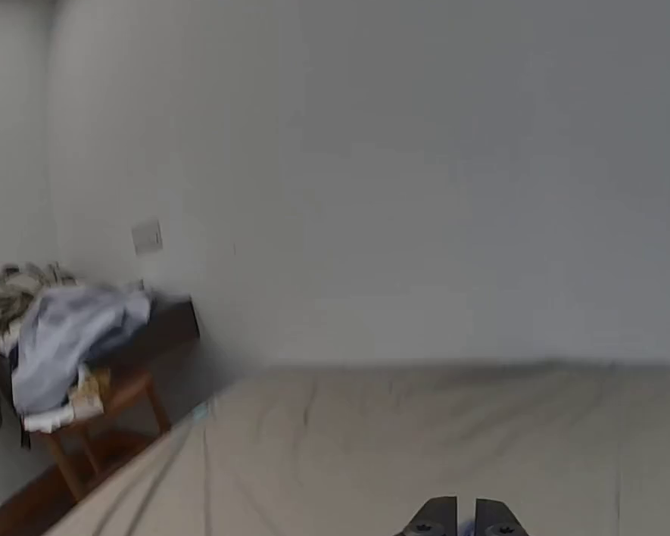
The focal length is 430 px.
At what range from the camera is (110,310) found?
118.4 centimetres

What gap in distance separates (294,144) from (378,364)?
25.90 inches

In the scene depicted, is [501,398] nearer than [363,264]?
Yes

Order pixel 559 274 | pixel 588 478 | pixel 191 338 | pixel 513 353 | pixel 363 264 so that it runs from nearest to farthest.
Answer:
pixel 588 478 → pixel 559 274 → pixel 513 353 → pixel 363 264 → pixel 191 338

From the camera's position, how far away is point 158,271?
1573 mm

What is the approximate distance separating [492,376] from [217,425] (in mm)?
694

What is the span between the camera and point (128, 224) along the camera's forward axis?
1.617m

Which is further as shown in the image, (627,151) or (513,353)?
(513,353)

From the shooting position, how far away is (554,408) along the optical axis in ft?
2.515

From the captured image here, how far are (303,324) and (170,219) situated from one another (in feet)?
2.057

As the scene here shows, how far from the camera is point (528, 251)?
0.940m

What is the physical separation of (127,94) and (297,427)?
1.380m

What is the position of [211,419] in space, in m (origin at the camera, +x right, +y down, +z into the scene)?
(-0.337, 0.374, 1.070)

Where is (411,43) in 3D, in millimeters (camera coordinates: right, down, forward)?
(156, -563, 986)

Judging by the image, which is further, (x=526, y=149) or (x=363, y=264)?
(x=363, y=264)

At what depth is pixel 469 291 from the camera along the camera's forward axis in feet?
3.372

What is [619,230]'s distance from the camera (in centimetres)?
82.7

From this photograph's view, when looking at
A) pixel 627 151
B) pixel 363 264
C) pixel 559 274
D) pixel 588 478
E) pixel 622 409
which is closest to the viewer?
pixel 588 478

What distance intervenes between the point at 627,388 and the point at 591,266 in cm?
30.2

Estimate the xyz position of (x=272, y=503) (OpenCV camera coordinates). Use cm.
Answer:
(-13.0, 39.7, 68.3)

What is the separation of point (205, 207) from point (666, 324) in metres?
1.380

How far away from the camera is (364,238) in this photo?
113.9 cm

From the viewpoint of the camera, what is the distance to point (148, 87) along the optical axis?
57.28 inches
